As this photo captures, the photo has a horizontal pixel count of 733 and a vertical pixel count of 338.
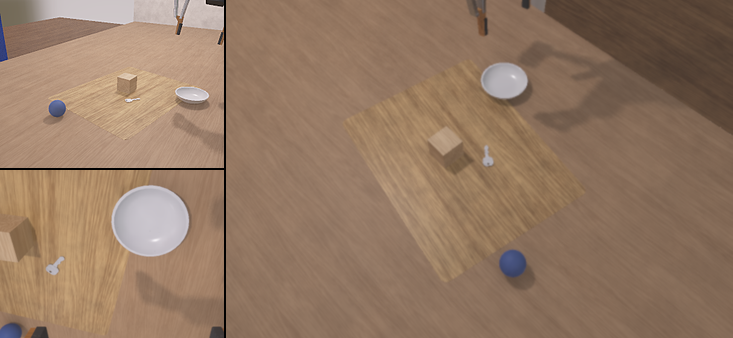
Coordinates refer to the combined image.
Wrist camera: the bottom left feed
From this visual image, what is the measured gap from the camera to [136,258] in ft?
1.018

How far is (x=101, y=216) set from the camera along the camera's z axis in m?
0.283

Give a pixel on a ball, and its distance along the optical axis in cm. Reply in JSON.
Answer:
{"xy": [9, 333], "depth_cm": 42.9}

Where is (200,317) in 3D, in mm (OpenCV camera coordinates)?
(156, 110, 354)

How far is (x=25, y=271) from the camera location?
1.206 ft

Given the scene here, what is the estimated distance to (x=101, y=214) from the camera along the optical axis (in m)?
0.282

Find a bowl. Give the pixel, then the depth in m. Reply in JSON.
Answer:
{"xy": [149, 221], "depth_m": 0.269}

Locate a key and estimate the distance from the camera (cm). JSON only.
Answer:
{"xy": [54, 266], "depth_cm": 34.5}

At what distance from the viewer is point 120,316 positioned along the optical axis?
0.390 m

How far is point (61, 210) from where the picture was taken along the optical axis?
290mm

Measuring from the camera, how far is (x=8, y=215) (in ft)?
1.013

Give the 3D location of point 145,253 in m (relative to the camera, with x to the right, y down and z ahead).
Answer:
(0.046, -0.001, 0.278)

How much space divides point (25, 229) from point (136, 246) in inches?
6.02

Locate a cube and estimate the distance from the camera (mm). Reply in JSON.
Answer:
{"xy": [5, 237], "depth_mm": 275}

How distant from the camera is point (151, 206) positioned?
25.8cm
